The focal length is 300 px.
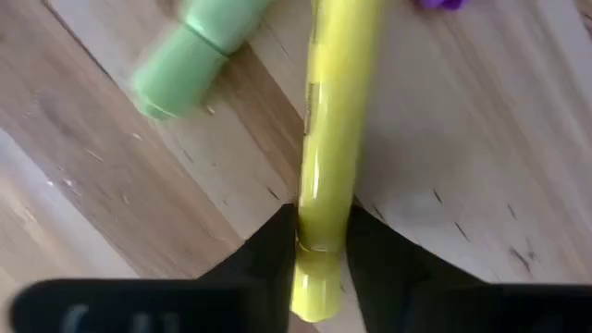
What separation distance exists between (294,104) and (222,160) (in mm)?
28

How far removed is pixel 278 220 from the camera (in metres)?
0.088

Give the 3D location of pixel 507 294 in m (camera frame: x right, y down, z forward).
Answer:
(0.026, 0.015, 0.037)

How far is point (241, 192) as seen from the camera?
95mm

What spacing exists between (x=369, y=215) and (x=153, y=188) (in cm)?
6.9

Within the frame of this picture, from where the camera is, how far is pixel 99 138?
0.301ft

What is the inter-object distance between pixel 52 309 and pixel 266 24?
0.076 metres

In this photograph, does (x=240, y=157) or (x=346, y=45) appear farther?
(x=240, y=157)

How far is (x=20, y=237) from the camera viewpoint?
101mm

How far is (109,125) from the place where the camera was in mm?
91

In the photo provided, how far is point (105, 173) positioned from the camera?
0.095 metres

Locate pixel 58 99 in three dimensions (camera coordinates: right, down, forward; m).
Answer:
(-0.072, -0.021, 0.089)

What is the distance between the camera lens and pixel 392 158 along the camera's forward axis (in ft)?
0.296

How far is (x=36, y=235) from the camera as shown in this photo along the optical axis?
3.98 inches

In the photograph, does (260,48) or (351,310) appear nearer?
(260,48)

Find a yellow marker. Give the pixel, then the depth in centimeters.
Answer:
(335, 111), 7.3 centimeters

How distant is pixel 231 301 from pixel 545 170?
100mm
